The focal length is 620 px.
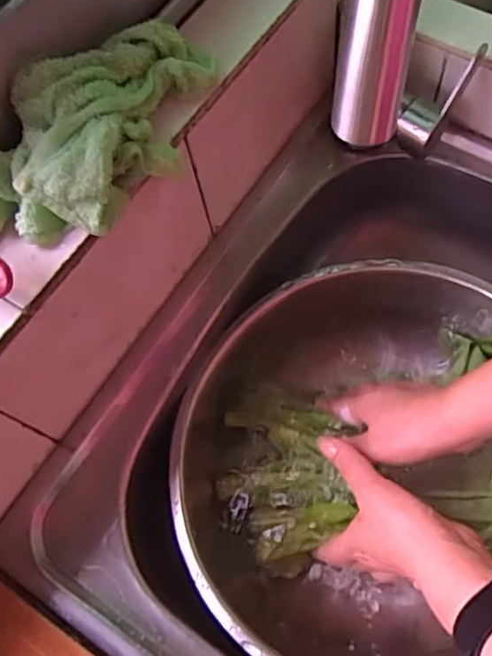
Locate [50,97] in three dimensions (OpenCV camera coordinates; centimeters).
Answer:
(-10.7, -12.7, 33.8)

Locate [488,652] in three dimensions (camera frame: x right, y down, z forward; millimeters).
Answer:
(123, 163, 316)

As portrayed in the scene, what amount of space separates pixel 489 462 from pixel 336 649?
0.18 m

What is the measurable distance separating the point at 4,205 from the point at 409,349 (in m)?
0.37

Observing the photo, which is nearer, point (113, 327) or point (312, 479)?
point (113, 327)

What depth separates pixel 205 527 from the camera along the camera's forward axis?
522mm

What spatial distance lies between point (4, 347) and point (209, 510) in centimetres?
24.5

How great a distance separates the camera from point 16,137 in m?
0.36

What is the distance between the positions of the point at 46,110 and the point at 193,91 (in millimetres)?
96

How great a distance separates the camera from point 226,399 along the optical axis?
0.56 metres

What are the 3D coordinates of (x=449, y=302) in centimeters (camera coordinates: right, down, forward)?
(19.1, -2.4, 56.6)

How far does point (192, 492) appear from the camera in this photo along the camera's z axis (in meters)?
0.53

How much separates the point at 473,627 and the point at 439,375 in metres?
0.25

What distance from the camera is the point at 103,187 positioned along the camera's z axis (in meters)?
0.34

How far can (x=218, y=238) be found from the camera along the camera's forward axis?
0.52 meters

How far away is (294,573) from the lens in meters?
0.51

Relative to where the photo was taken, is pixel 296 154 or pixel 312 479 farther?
pixel 296 154

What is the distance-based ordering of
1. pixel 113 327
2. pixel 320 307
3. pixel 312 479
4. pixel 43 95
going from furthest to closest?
pixel 320 307 → pixel 312 479 → pixel 113 327 → pixel 43 95

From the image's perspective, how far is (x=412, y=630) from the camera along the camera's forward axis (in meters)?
0.48

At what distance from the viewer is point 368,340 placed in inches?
22.65

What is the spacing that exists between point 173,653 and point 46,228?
0.921 ft

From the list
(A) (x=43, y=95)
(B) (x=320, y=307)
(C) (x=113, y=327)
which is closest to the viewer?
(A) (x=43, y=95)

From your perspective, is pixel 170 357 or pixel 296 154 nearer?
pixel 170 357
